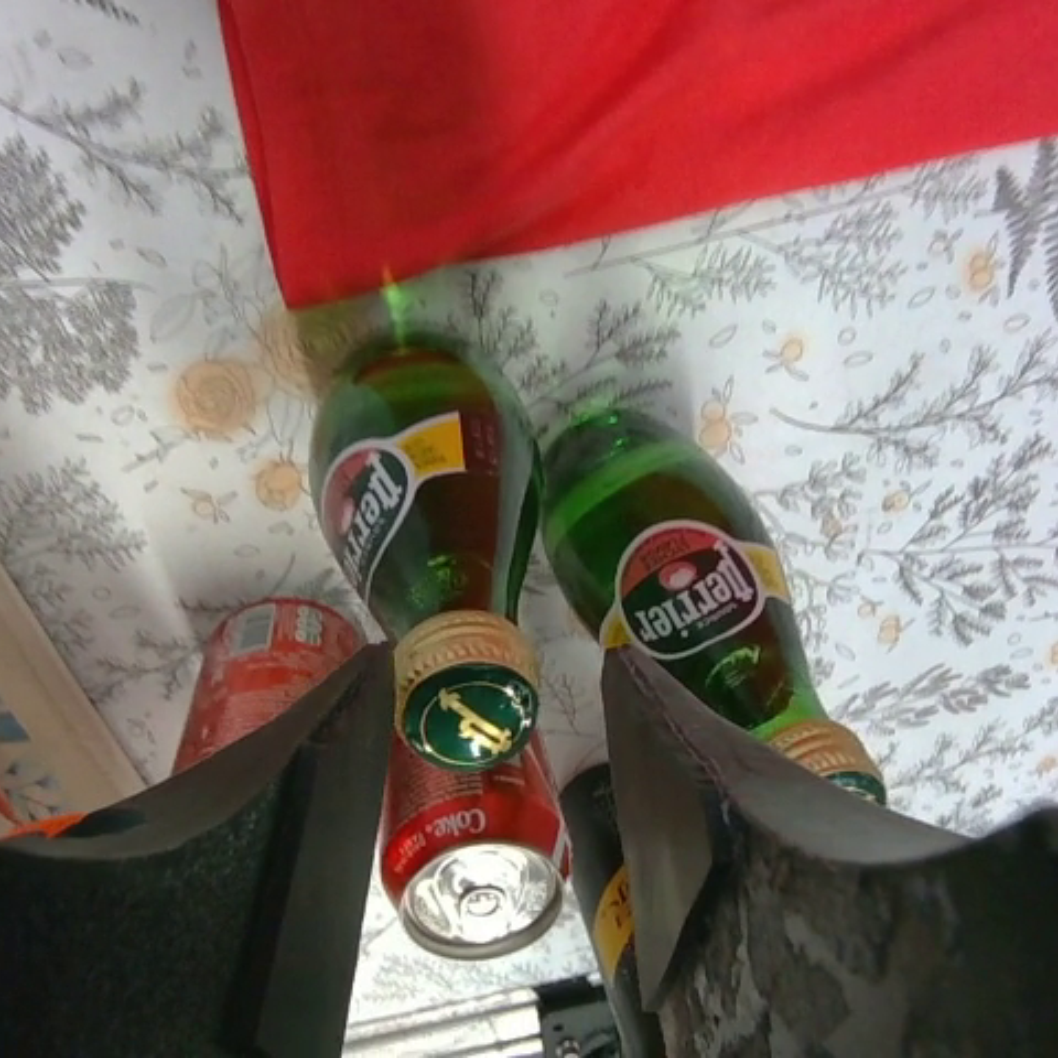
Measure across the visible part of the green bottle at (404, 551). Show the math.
Physical size ≈ 4.7 cm
Edges: (336, 551), (527, 551)
Apparent size = 527 - 336 = 191 px
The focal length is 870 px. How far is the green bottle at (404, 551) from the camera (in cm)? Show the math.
Depth = focal length * physical size / apparent size = 870 * 4.7 / 191 = 21.4 cm
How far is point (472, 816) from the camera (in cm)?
27.3
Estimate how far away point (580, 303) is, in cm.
31.3
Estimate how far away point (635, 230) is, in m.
0.298
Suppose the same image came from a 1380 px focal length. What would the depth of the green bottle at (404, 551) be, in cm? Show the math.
Depth = focal length * physical size / apparent size = 1380 * 4.7 / 191 = 34.0 cm
